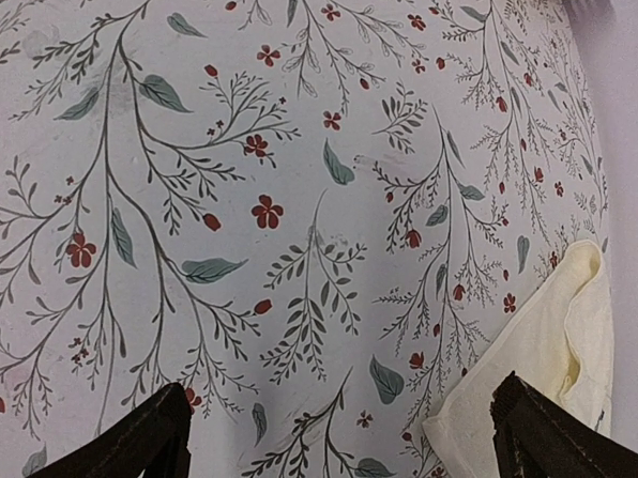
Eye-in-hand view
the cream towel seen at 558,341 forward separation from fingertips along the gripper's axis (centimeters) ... 14.5
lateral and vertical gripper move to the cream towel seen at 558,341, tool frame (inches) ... 8.0 to the right, 5.4 down
